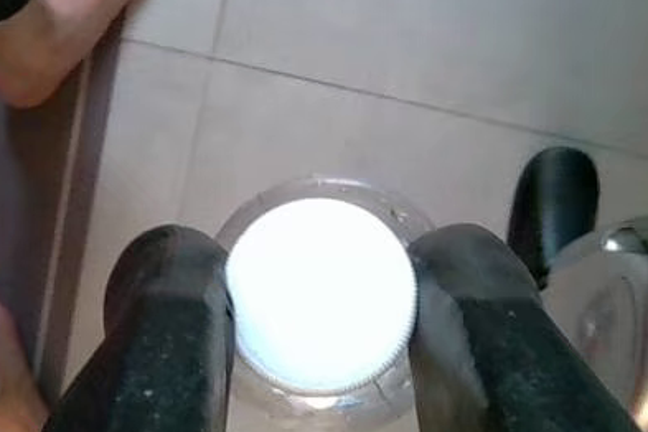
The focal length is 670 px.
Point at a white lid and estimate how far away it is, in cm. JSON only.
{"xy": [322, 279], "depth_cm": 9.2}
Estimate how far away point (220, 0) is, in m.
0.64
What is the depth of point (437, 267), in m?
0.09
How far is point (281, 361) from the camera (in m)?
0.09
